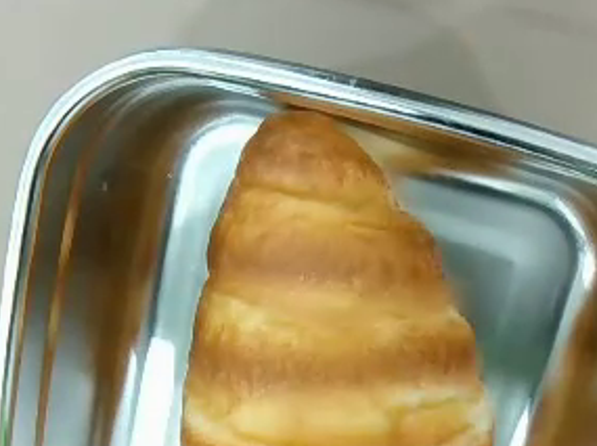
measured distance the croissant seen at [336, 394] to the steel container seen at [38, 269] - 6.1 cm
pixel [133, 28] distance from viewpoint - 17.5 cm
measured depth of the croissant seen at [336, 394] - 14.0 cm
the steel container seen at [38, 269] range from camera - 13.8 cm
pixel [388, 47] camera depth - 16.8 cm
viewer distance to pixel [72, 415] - 16.6 cm
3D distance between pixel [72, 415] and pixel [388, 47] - 11.1 cm
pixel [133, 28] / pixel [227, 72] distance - 6.9 cm
